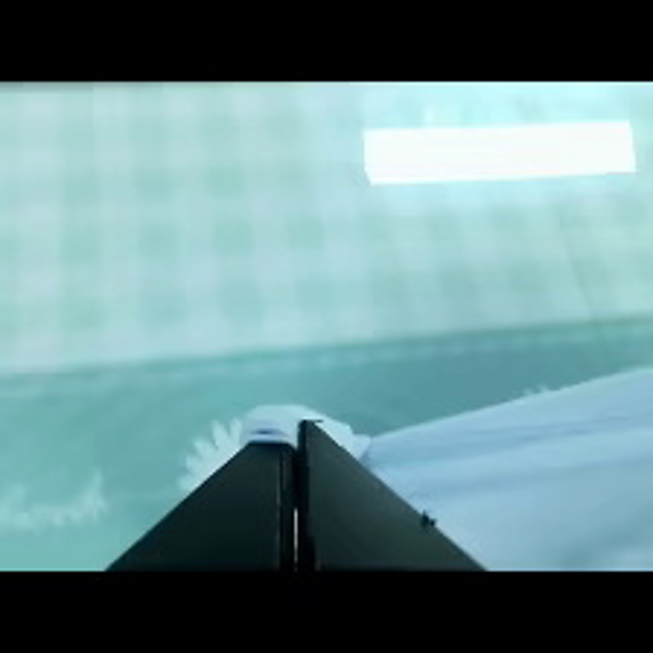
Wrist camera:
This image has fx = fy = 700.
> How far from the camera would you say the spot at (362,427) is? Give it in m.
About 0.652 m
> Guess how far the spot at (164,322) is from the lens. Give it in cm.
About 67.2 cm
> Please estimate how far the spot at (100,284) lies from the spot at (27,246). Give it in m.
About 0.084 m
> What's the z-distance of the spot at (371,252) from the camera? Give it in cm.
About 73.3 cm
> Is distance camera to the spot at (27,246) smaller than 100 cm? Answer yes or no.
Yes
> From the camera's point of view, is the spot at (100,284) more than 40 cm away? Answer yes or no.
Yes
